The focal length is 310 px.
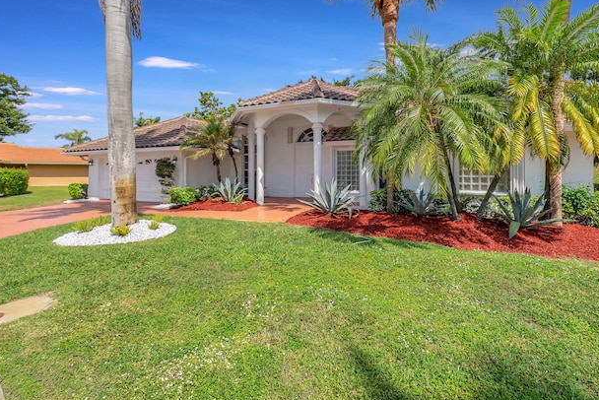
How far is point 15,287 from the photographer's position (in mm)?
6075

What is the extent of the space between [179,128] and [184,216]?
404 inches

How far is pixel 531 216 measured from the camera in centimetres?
881

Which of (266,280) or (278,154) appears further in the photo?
(278,154)

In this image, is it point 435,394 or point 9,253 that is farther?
point 9,253

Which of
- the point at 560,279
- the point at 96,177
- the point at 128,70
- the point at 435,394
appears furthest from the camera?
the point at 96,177

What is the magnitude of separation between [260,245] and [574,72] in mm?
9798

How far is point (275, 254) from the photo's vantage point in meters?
7.32

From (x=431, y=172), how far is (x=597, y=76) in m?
6.92

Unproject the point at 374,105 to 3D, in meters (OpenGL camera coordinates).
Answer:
(2.03, 2.53, -8.36)

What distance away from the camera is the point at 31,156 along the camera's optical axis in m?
38.2

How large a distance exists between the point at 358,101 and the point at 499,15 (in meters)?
4.63

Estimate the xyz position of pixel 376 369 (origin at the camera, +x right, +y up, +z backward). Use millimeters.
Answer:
(861, -1887, -3496)

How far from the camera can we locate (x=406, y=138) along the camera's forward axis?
25.7 ft

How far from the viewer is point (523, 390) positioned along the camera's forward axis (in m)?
3.18

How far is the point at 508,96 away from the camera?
853 centimetres

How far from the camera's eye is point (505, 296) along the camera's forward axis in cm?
510

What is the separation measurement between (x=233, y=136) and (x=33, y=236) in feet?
30.5

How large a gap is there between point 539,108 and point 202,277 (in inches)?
359

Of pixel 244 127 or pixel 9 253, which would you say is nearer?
pixel 9 253

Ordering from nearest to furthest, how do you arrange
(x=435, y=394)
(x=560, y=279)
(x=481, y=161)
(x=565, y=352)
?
(x=435, y=394) → (x=565, y=352) → (x=560, y=279) → (x=481, y=161)

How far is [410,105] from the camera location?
8559mm

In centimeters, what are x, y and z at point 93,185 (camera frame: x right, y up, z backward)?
(-1486, 104, -2283)
